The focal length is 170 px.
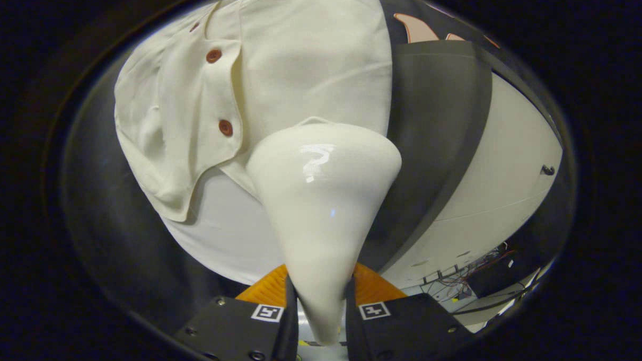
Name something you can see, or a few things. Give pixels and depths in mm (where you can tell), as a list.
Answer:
- dark grey board (436, 115)
- white panel (224, 243): 182 mm
- glossy white garment steamer (322, 205): 92 mm
- cream shirt (277, 73)

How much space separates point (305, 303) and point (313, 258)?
0.044 meters

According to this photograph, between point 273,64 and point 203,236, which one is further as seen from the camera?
point 203,236

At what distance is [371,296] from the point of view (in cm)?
7.2

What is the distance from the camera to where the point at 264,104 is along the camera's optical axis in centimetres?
10.2

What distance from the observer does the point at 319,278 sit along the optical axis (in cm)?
8.6

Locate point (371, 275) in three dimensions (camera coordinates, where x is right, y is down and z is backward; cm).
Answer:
(3.6, 7.7, -9.9)

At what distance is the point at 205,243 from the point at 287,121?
0.218m

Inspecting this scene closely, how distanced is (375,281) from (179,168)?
0.199 m

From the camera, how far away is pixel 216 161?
0.125 meters

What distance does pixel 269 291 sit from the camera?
81 mm

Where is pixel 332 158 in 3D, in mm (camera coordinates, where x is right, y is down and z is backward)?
(6, -14, -92)

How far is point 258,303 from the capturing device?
0.216 ft

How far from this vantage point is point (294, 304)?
7.2cm

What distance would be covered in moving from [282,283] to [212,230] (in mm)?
136

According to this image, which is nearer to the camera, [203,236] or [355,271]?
[355,271]

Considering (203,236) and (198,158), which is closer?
(198,158)

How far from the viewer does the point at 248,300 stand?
2.64 inches
